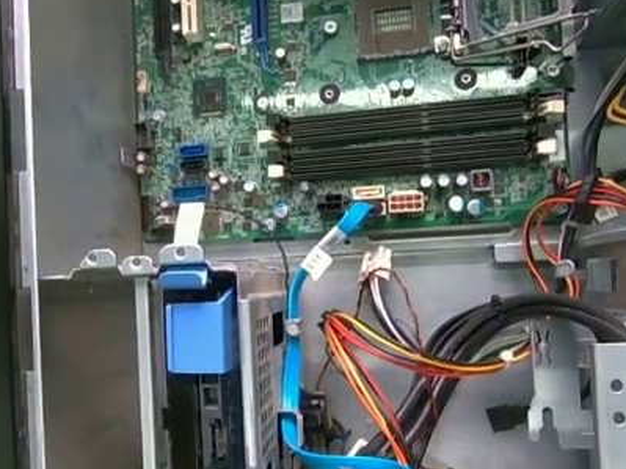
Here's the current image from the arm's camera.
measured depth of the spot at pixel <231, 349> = 229 millimeters
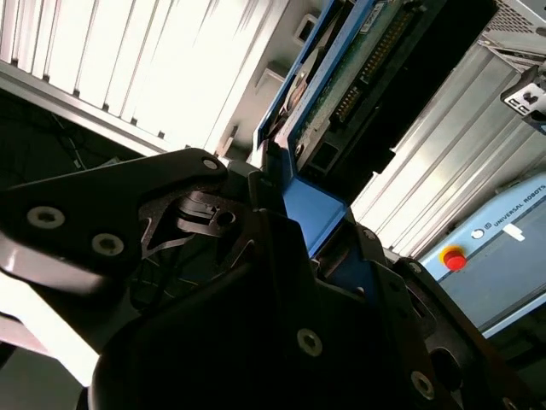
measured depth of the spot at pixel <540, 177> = 447 millimeters
